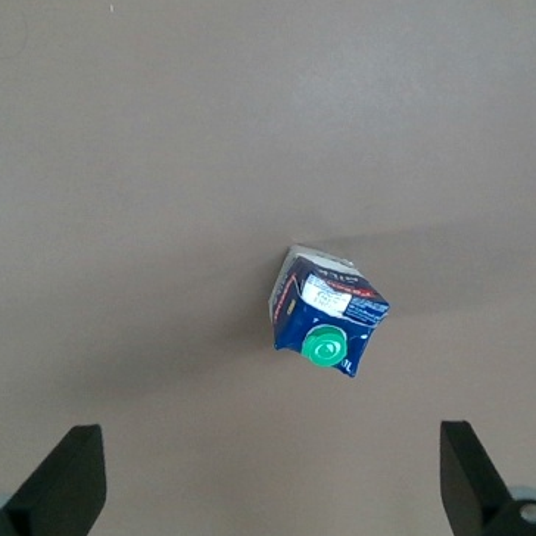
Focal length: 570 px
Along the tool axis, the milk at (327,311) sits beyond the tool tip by 0.265 meters.
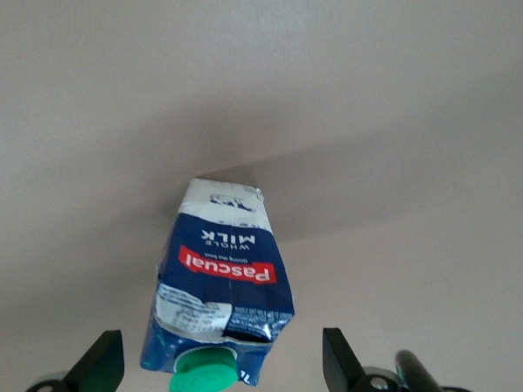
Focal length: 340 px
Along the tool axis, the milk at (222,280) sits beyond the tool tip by 0.022 meters.
